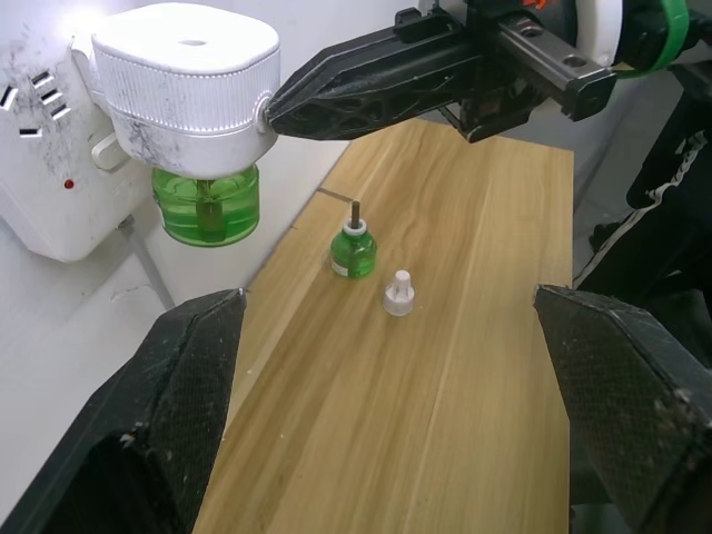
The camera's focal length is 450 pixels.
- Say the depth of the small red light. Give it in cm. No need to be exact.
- 17 cm
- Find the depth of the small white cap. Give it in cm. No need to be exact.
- 38 cm
